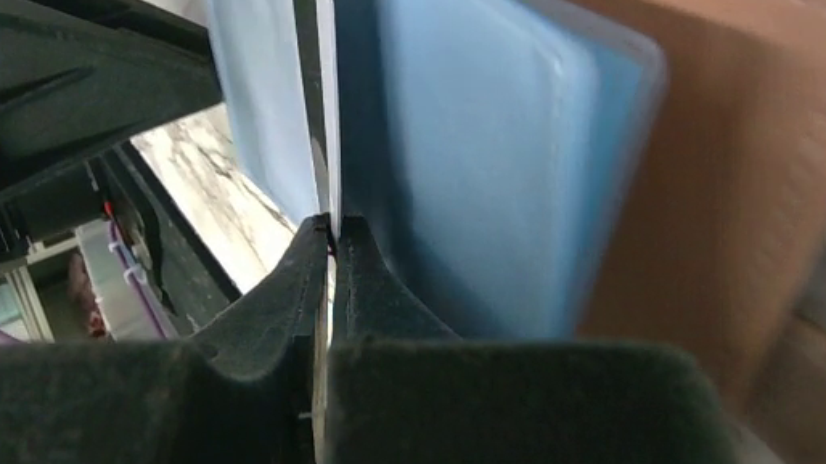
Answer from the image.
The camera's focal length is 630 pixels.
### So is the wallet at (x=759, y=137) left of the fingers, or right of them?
Right

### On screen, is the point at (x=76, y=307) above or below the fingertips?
Below

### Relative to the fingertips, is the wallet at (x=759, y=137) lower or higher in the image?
Higher

